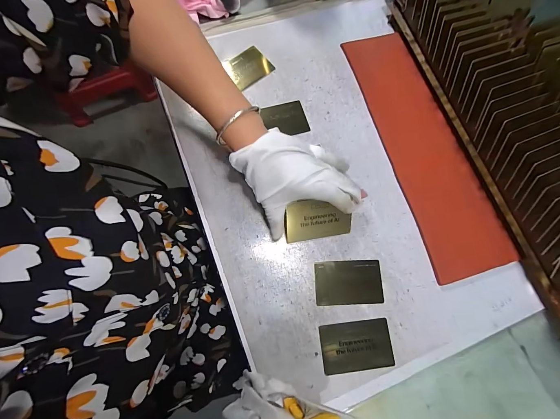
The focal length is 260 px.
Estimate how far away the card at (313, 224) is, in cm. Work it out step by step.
Edges: (284, 225), (351, 214)
Real span ≈ 8.5 cm
Span in pixels = √((351 - 284)² + (225 - 214)²) = 68 px
Depth = focal length · real span / span in pixels = 260 · 8.5 / 68 = 32.5 cm
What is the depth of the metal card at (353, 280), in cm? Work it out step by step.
Edges: (314, 284), (382, 281)
Real span ≈ 8.4 cm
Span in pixels = √((382 - 314)² + (284 - 281)²) = 68 px
Depth = focal length · real span / span in pixels = 260 · 8.4 / 68 = 32.1 cm
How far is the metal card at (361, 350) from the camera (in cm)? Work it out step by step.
Edges: (321, 352), (391, 342)
Real span ≈ 8.3 cm
Span in pixels = √((391 - 321)² + (352 - 342)²) = 71 px
Depth = focal length · real span / span in pixels = 260 · 8.3 / 71 = 30.4 cm
